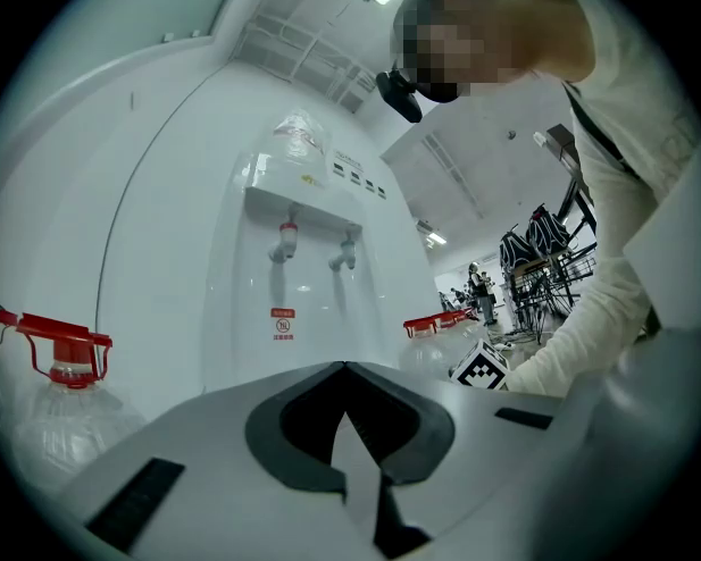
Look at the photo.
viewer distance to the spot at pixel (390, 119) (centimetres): 153.3
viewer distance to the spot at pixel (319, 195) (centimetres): 31.3
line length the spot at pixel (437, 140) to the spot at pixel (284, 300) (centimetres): 399.9
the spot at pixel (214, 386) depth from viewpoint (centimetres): 12.6
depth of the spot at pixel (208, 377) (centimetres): 12.7
